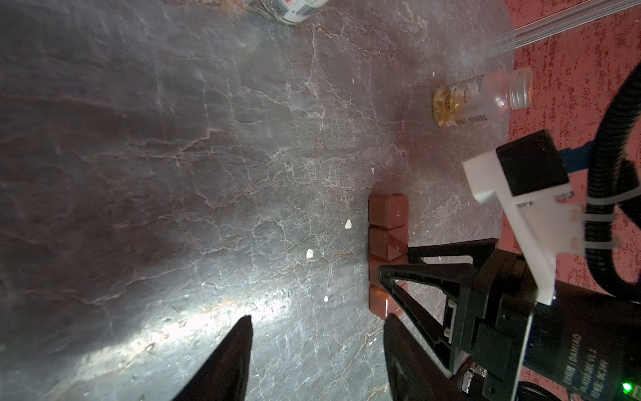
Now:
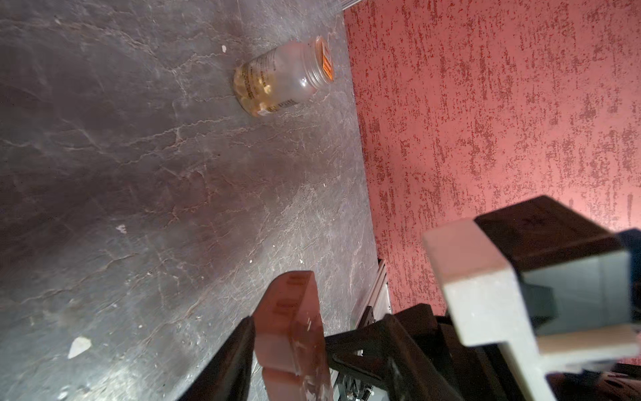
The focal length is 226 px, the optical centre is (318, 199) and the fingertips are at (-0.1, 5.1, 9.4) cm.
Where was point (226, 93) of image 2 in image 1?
[427, 105]
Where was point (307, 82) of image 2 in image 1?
[506, 102]
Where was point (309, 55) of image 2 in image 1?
[518, 81]
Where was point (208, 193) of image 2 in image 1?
[406, 170]
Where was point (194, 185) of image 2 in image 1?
[401, 161]
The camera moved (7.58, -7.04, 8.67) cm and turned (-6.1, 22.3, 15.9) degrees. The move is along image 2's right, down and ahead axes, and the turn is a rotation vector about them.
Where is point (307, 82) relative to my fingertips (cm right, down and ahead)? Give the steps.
Same point in image 1: (506, 102)
Lens distortion: small
Corrected for the turn = (506, 102) rotated by (6.1, -22.3, -15.9) degrees = (366, 62)
Shift in x = 366 - 307 = 59 px
Pixels from centre = 366 - 318 = 48 px
Depth = (focal length * move right - pixels from centre * move ahead) / shift = (226 * 7.58 - 48 * 8.67) / 59 = (1713.08 - 416.16) / 59 = 1296.92 / 59 = 22.0 cm
Right of the camera ~ -1.0 cm
Down from the camera ~ -10.6 cm
Offset = (right, down, depth) - fingertips = (-1.0, -10.6, 22.0) - (-0.1, 5.1, 9.4) = (-0.9, -15.7, 12.6) cm
Between the fingers? no
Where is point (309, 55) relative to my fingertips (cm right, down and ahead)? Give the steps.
Same point in image 1: (518, 81)
Lens distortion: small
Corrected for the turn = (518, 81) rotated by (6.1, -22.3, -15.9) degrees = (371, 42)
Shift in x = 371 - 309 = 62 px
Pixels from centre = 371 - 318 = 53 px
Depth = (focal length * move right - pixels from centre * move ahead) / shift = (226 * 7.58 - 53 * 8.67) / 62 = (1713.08 - 459.51) / 62 = 1253.57 / 62 = 20.2 cm
Right of the camera ~ -0.7 cm
Down from the camera ~ -12.0 cm
Offset = (right, down, depth) - fingertips = (-0.7, -12.0, 20.2) - (-0.1, 5.1, 9.4) = (-0.6, -17.1, 10.8) cm
Between the fingers? no
